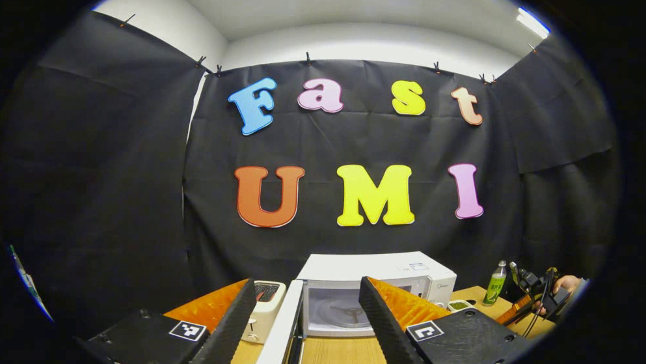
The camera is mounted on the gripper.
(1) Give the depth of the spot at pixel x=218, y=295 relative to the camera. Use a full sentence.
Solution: The spot at pixel x=218, y=295 has a depth from the camera of 3.9 in.
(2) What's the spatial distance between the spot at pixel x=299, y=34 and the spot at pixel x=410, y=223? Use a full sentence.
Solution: A straight line from the spot at pixel x=299, y=34 to the spot at pixel x=410, y=223 would be 62.3 in long.
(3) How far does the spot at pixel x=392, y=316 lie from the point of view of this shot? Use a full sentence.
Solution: Along the camera's viewing axis, the spot at pixel x=392, y=316 is 3.2 in out.
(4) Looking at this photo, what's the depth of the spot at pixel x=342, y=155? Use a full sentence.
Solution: Measured from the camera, the spot at pixel x=342, y=155 is 36.2 in away.
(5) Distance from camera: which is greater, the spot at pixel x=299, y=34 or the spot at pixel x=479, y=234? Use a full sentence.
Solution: In terms of distance to the camera, between the spot at pixel x=299, y=34 and the spot at pixel x=479, y=234 the larger belongs to the spot at pixel x=299, y=34.
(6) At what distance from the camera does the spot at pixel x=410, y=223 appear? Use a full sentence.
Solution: The depth of the spot at pixel x=410, y=223 is 32.4 in.
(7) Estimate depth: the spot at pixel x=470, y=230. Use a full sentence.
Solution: By my estimate, the spot at pixel x=470, y=230 is 30.3 in from the camera.
